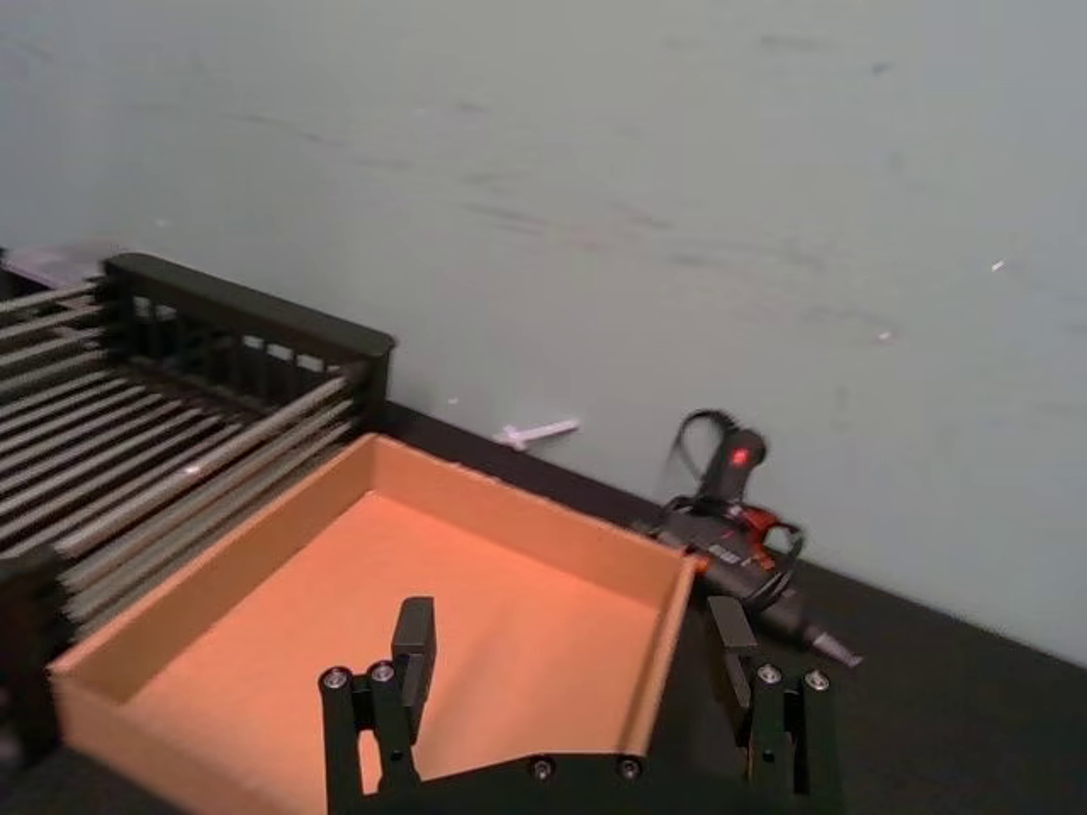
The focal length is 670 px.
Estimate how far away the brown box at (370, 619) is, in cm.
28.6
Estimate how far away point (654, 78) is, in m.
0.372
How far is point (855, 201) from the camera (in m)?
0.357
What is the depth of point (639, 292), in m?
0.422
